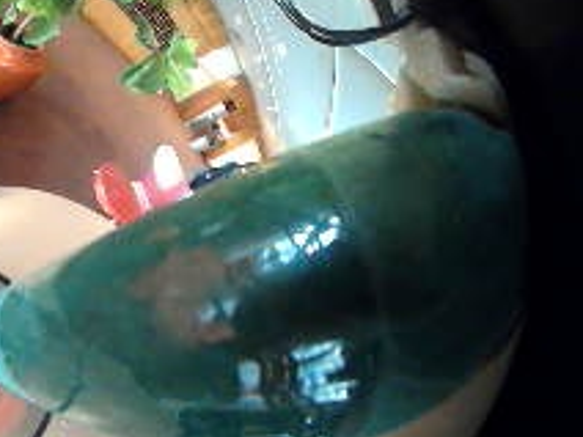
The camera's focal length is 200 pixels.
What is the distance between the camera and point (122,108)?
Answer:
It's about 2217 millimeters away.
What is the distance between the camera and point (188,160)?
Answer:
It's about 4606 millimeters away.
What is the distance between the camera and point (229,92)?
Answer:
It's about 6158 millimeters away.
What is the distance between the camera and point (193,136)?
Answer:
It's about 6163 millimeters away.
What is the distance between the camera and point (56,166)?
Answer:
It's about 765 millimeters away.
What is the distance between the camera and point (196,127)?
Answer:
It's about 6104 millimeters away.
